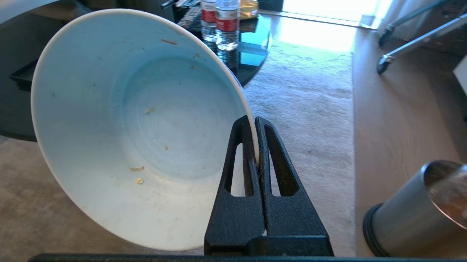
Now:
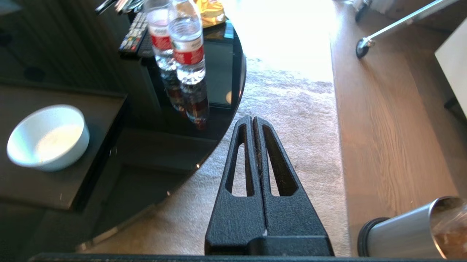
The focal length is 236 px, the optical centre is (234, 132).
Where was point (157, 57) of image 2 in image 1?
[203, 30]
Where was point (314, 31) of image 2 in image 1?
[339, 50]
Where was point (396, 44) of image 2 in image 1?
[417, 66]
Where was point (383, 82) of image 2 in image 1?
[401, 95]
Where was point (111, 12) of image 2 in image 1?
[172, 7]
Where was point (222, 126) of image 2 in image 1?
[246, 75]
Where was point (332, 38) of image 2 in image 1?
[355, 57]
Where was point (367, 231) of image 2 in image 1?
[372, 212]
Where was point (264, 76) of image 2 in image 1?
[288, 80]
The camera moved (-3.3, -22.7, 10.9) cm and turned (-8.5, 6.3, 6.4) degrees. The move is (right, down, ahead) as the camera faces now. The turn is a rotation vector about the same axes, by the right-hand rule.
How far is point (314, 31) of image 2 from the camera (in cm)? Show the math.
Same point in image 1: (339, 50)
Lens distortion: small
Without the rotation = (339, 50) rotated by (8.5, -6.3, -6.4) degrees = (303, 2)
Parallax in y = 2 - 31 = -29 px
Pixels from centre = 2 - 132 = -130 px
Depth = (focal length · move down - pixels from centre · move ahead) / parallax = (236 · (-22.7) - (-130) · 10.9) / (-29) = (-5357.2 - (-1417)) / (-29) = -3940.2 / (-29) = 135.9 cm
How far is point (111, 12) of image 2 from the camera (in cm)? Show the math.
Same point in image 1: (172, 7)
Lens distortion: small
Without the rotation = (172, 7) rotated by (8.5, -6.3, -6.4) degrees = (118, -38)
Parallax in y = -38 - 12 = -50 px
Pixels from centre = -38 - 132 = -170 px
Depth = (focal length · move down - pixels from centre · move ahead) / parallax = (236 · (-22.7) - (-170) · 10.9) / (-50) = (-5357.2 - (-1853)) / (-50) = -3504.2 / (-50) = 70.1 cm
